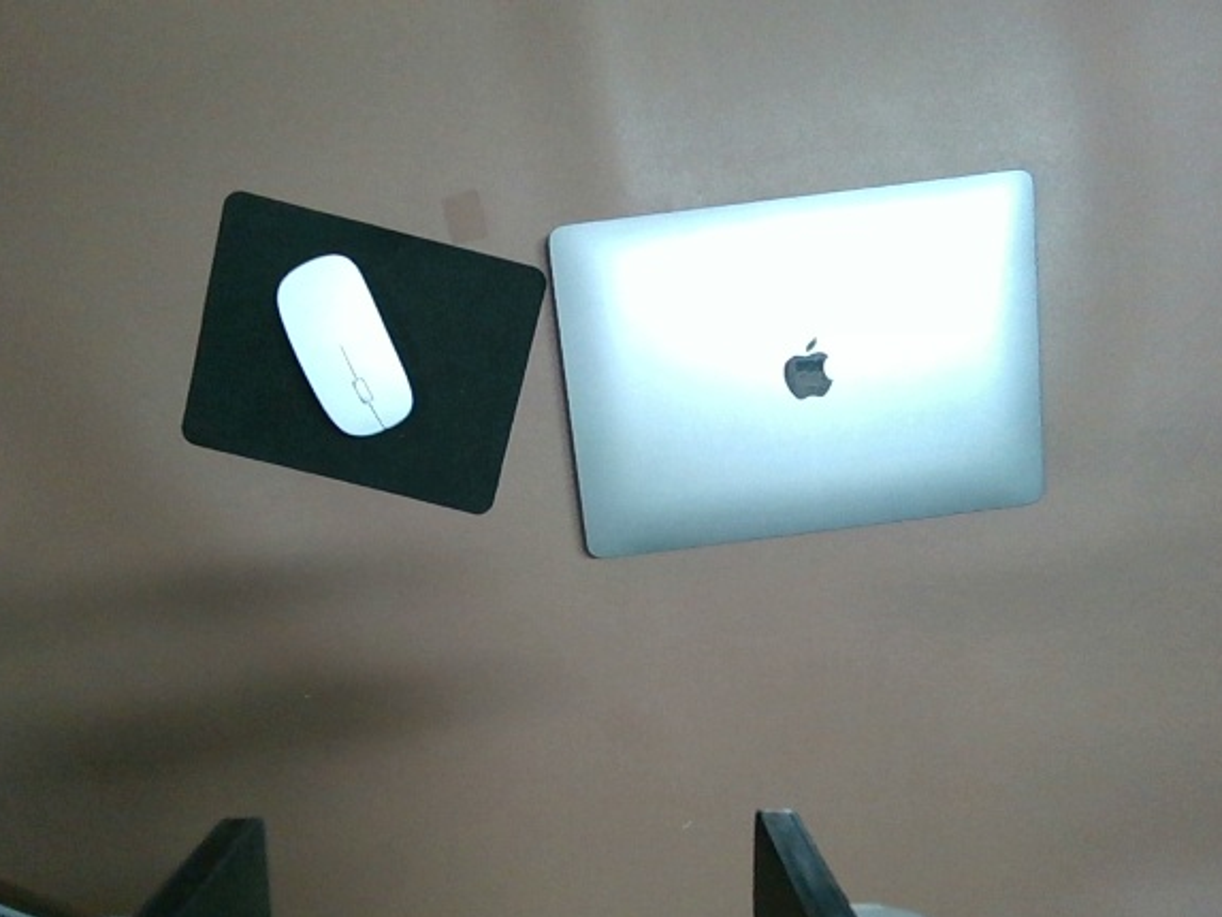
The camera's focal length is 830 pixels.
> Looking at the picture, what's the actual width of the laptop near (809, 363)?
20.9 centimetres.
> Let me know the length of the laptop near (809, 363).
30.1 centimetres.
